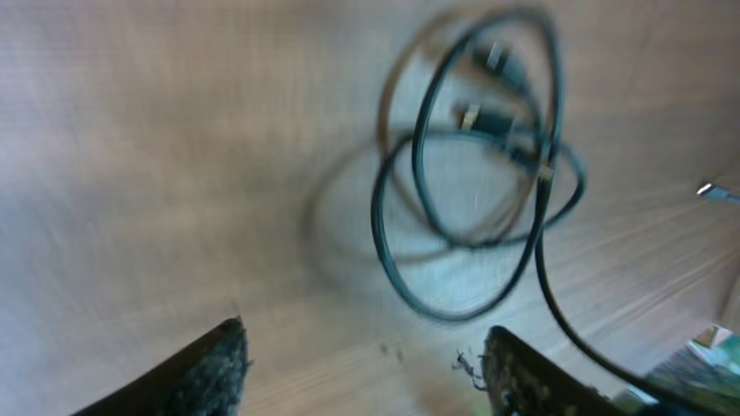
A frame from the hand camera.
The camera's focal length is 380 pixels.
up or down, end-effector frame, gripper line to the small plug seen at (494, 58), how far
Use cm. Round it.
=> 6 up
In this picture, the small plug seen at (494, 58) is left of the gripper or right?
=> right
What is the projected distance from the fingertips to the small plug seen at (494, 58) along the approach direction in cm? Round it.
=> 16
